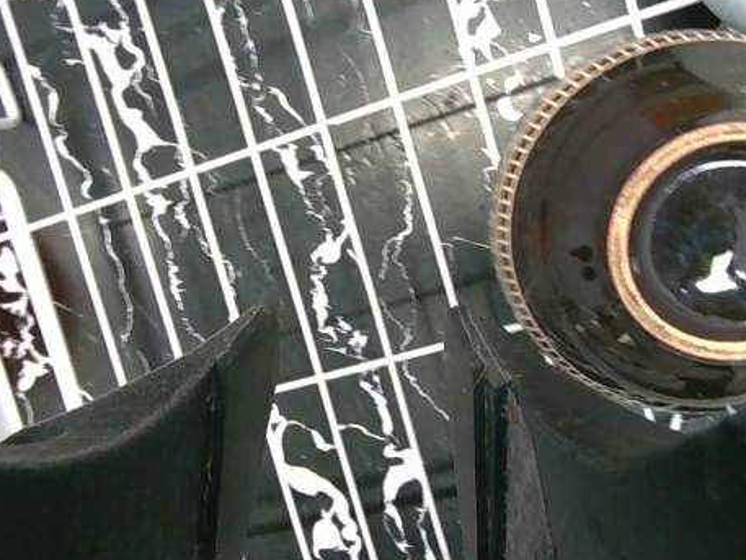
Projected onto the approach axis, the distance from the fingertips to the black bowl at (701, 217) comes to 2 cm.
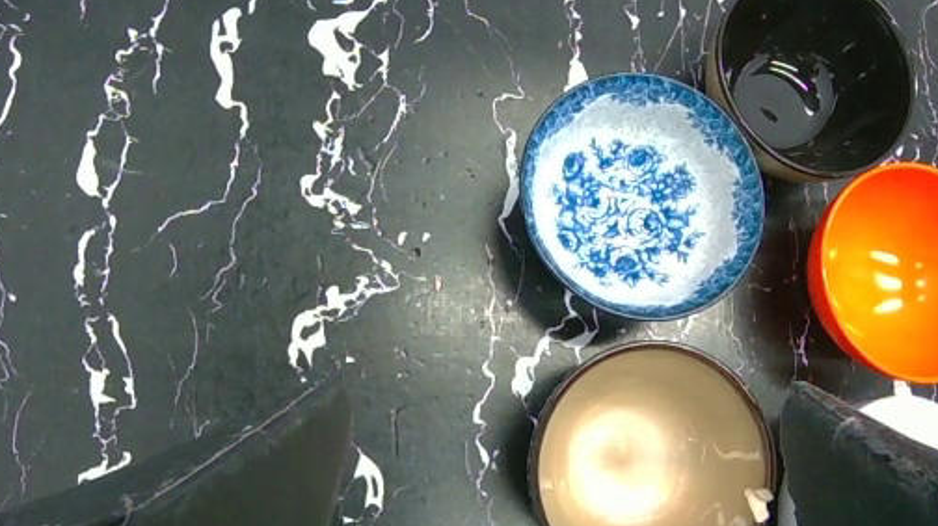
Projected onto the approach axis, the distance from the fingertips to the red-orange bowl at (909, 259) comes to 19 cm.
